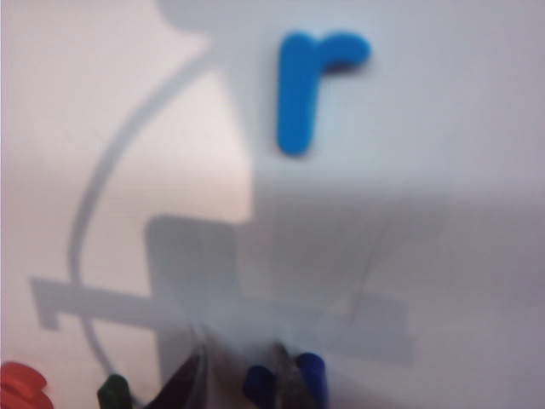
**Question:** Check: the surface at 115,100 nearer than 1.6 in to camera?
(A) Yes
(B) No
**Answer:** (B) No

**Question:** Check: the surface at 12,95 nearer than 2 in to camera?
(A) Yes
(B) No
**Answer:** (B) No

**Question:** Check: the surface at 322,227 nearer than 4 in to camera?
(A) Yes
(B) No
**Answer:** (A) Yes

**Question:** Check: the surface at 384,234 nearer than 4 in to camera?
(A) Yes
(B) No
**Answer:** (A) Yes

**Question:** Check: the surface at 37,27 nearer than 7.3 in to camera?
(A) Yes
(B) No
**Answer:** (A) Yes

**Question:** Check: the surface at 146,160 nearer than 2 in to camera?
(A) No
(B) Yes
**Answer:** (A) No

